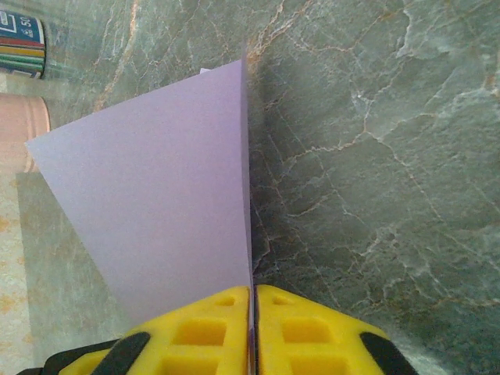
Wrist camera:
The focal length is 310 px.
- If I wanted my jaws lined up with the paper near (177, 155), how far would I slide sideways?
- Looks like 1.2 inches to the left.
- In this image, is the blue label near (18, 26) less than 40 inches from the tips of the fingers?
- Yes
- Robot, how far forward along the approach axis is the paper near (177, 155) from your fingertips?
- I'd say 1.7 inches.
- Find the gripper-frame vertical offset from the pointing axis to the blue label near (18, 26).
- Go 3.2 inches up.
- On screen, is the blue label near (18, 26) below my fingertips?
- No.
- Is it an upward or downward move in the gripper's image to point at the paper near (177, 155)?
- Move the hand up.
